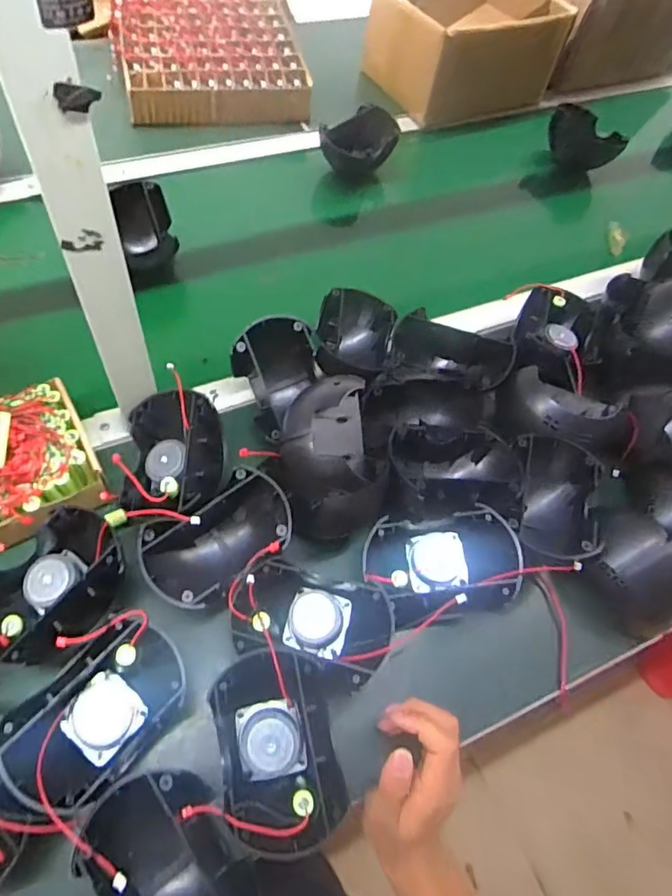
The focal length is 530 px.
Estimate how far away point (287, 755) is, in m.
0.38
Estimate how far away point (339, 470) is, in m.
0.47
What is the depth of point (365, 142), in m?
0.80
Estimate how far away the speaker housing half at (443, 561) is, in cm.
48.6
